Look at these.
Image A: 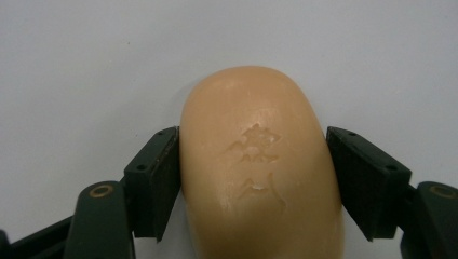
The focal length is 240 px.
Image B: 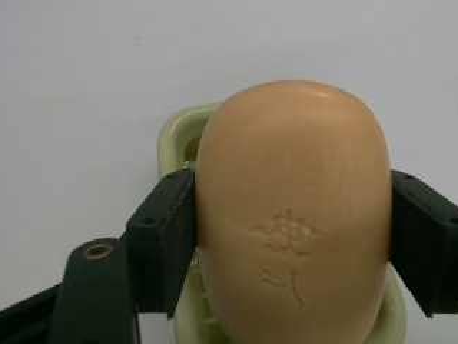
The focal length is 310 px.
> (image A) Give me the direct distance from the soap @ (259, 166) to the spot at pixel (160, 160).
3.1 cm.
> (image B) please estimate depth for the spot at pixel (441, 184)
16.1 cm.
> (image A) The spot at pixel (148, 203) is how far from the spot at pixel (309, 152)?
5.2 cm.
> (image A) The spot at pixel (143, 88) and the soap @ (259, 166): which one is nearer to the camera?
The soap @ (259, 166).
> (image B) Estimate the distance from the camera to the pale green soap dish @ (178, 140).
15.0 cm.
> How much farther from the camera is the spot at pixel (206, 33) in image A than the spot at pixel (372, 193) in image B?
5.1 cm.
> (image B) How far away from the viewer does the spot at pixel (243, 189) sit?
7.8 cm.
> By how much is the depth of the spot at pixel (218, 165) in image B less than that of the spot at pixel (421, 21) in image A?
4.9 cm.
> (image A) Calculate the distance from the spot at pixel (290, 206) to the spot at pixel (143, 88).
9.0 cm.
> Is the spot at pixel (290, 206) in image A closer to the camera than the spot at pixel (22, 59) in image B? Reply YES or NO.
YES.
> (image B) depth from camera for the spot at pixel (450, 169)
16.4 cm.
